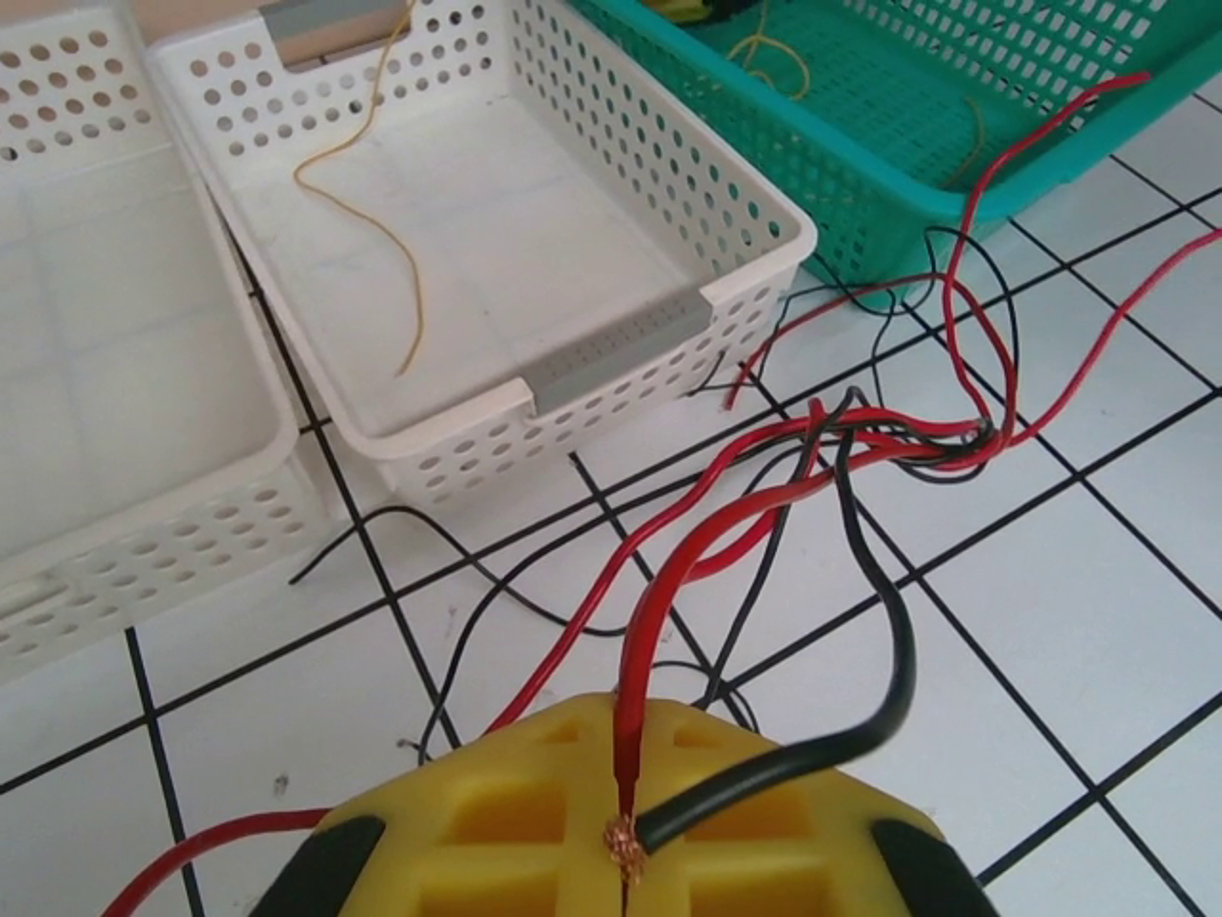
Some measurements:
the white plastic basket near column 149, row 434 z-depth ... 35.5 cm
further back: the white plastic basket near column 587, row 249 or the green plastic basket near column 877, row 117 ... the green plastic basket
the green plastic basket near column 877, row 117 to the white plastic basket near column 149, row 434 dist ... 46.1 cm
